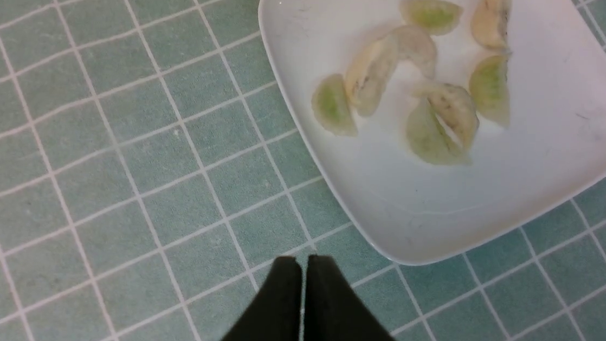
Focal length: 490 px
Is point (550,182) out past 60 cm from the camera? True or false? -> False
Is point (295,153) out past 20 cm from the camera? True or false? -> True
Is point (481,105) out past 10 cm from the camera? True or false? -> True
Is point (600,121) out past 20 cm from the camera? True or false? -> True
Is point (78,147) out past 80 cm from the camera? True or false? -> False
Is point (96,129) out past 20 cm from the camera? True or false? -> True
